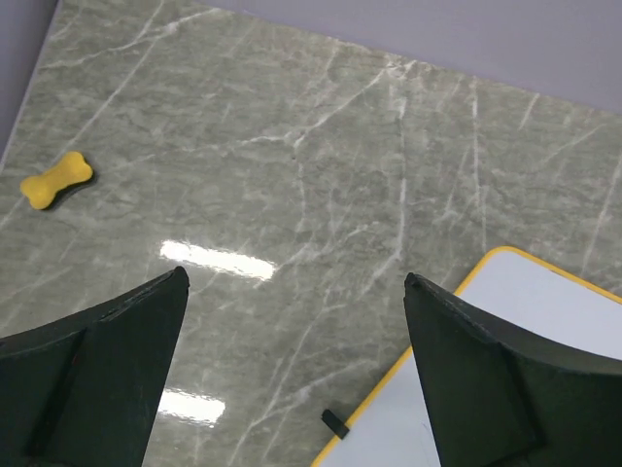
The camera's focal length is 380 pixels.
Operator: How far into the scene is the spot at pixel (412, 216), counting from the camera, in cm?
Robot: Depth: 47.2cm.
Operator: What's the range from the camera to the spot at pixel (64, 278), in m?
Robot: I'd estimate 0.419m.
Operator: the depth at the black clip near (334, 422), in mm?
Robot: Approximately 401mm.
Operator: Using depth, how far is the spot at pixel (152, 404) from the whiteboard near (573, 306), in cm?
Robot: roughly 42.0cm
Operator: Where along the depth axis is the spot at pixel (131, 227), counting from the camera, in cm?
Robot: Depth: 43.4cm.
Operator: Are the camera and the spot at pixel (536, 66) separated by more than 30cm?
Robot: Yes
